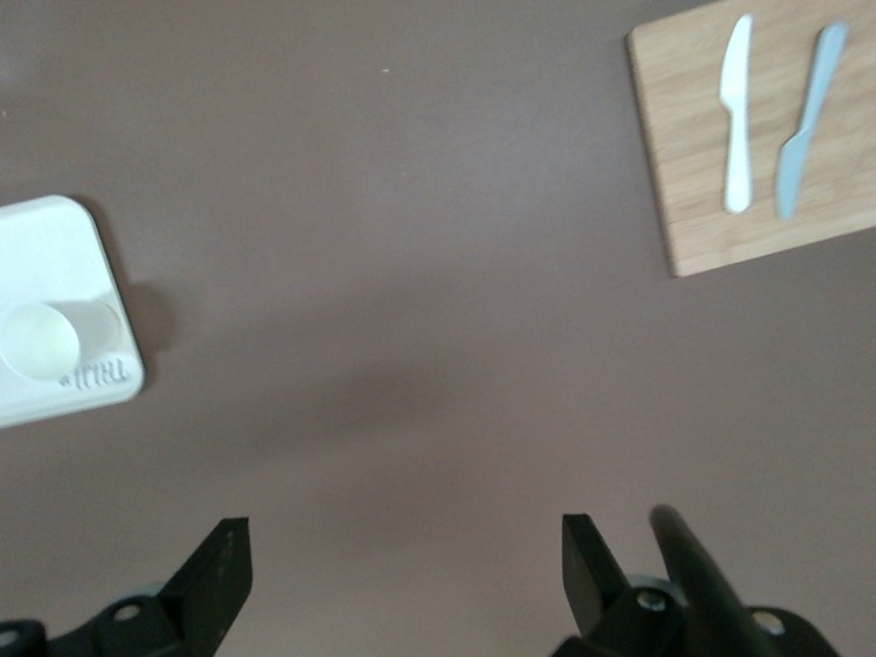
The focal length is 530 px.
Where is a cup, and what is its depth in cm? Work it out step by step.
Position in the image: (47, 338)
Edge pixels: (59, 303), (61, 377)
Apparent size = sqrt((61 - 59)**2 + (377 - 303)**2) = 74 px
Real size ~ 6.9 cm
Distance from the camera = focal length * real size / apparent size = 530 * 6.9 / 74 = 49.4 cm
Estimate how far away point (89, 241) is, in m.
0.538
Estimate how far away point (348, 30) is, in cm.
49.9
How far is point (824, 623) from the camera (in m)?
0.618
